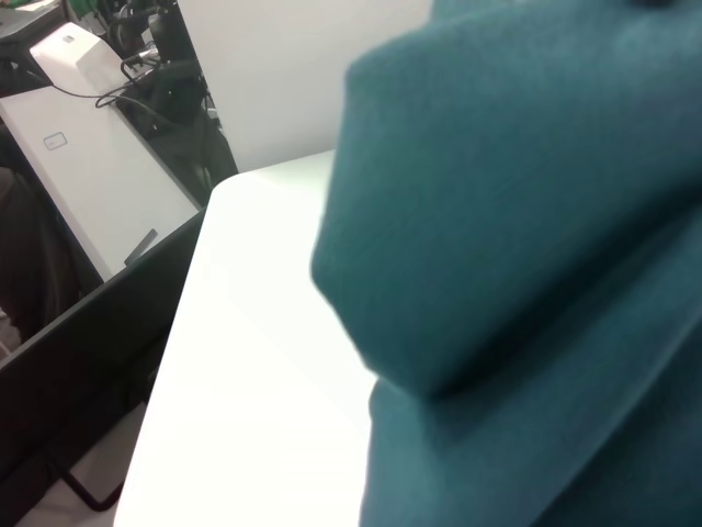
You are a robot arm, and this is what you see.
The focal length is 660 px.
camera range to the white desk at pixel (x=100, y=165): 1241 millimeters
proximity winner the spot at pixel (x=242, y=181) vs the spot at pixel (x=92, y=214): The spot at pixel (x=242, y=181)
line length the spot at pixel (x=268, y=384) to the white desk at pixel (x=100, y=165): 1021 millimeters
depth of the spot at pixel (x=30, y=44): 1205 millimeters
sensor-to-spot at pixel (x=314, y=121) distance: 637 millimeters
